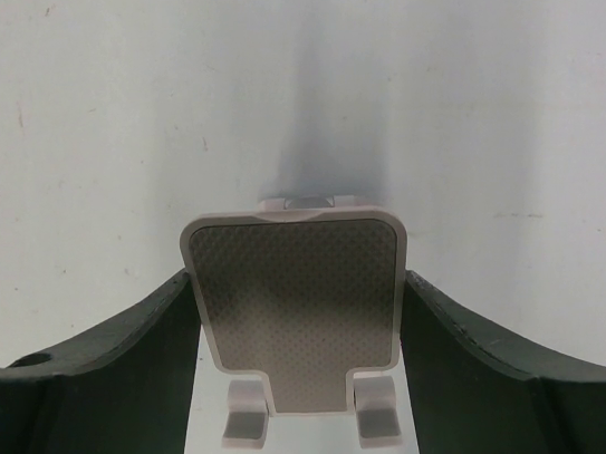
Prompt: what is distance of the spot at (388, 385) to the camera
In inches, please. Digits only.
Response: 6.4

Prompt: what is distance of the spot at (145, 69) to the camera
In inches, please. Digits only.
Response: 9.6

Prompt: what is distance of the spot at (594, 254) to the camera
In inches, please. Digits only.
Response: 8.7

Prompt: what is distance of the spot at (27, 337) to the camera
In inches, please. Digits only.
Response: 10.4

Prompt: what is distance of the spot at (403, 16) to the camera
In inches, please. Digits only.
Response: 8.8

